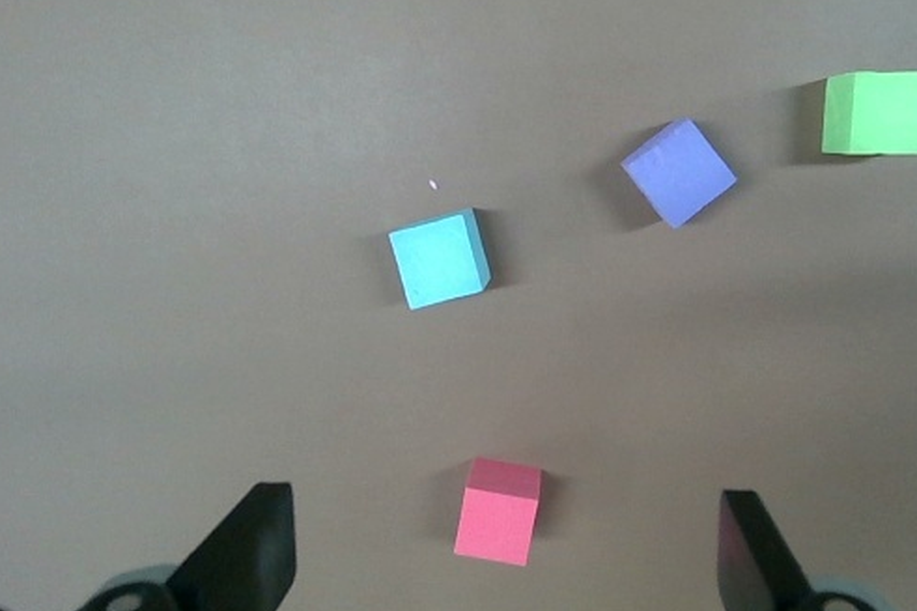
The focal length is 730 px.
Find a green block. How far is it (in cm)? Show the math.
Position in the image: (876, 113)
Edge pixels: (877, 71), (877, 154)
Size in the image = 154 - 71 = 83 px
Real size ≈ 6.0 cm
Depth = focal length × real size / size in the image = 730 × 6.0 / 83 = 52.8 cm
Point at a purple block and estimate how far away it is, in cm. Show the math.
Position in the image: (673, 169)
Edge pixels: (652, 137), (704, 205)
Size in the image = √((704 - 652)² + (205 - 137)²) = 86 px
Real size ≈ 6.5 cm
Depth = focal length × real size / size in the image = 730 × 6.5 / 86 = 55.2 cm
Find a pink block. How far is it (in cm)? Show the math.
Position in the image: (499, 511)
Edge pixels: (490, 560), (507, 464)
Size in the image = √((507 - 490)² + (560 - 464)²) = 97 px
Real size ≈ 7.8 cm
Depth = focal length × real size / size in the image = 730 × 7.8 / 97 = 58.7 cm
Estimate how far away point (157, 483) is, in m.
0.648
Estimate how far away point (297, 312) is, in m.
0.622
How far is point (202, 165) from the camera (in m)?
0.603
